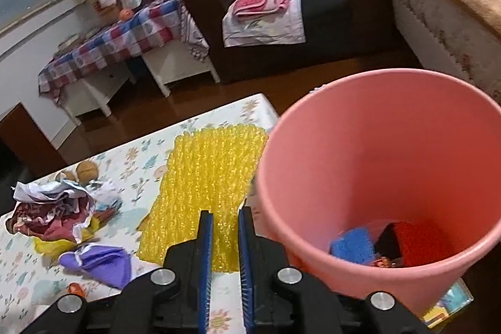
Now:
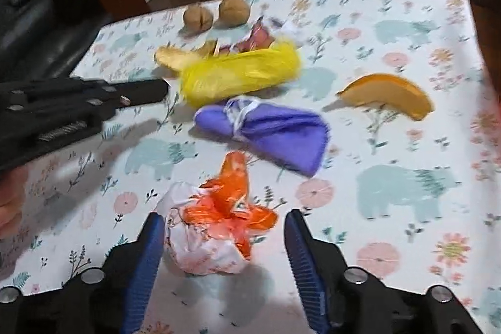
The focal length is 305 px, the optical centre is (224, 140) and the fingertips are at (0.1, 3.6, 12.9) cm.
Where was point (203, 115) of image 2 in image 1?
[62, 259]
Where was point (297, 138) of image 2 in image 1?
[111, 267]
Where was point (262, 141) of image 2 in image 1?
[94, 272]
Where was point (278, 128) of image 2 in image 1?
[99, 262]
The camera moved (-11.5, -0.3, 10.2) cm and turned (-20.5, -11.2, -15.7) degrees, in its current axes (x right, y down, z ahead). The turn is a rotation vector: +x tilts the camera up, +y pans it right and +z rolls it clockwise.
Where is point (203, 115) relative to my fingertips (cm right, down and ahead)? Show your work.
Match in image 1: (62, 259)
Lens distortion: too large to triangulate
Estimated depth ≈ 22.6 cm
Right of the camera = (x - centre x) * depth / focal length = (203 - 224) * 22.6 / 305 = -1.6 cm
Down from the camera = (y - centre y) * depth / focal length = (115 - 140) * 22.6 / 305 = -1.9 cm
Offset = (right, down, depth) - fingertips = (-1.6, -1.9, 22.6) - (0.1, 3.6, 12.9) = (-1.7, -5.5, 9.7) cm
If I closed now, would that point be between the fingertips? no
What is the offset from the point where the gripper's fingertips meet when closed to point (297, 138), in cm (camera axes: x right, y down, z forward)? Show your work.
Match in image 1: (111, 267)
Lens distortion: too large to triangulate
Estimated depth ≈ 19.2 cm
Right of the camera = (x - centre x) * depth / focal length = (297 - 224) * 19.2 / 305 = 4.6 cm
Down from the camera = (y - centre y) * depth / focal length = (138 - 140) * 19.2 / 305 = -0.1 cm
Offset = (right, down, depth) - fingertips = (4.6, -0.1, 19.2) - (0.1, 3.6, 12.9) = (4.5, -3.7, 6.3) cm
If I closed now, would that point be between the fingertips? no
